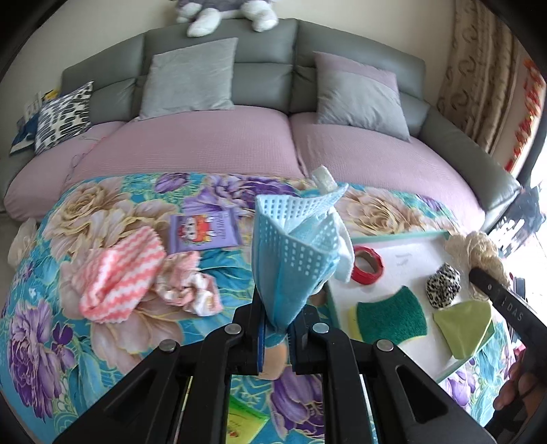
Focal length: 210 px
distance to the point at 139,90 minus distance to the point at 206,199 - 351mm
the point at 178,208 depth from viewpoint - 329mm
the point at 197,266 vs the point at 296,283 farther - the point at 197,266
measured depth of the point at 218,91 - 644mm
depth reading for the point at 201,258 - 275mm
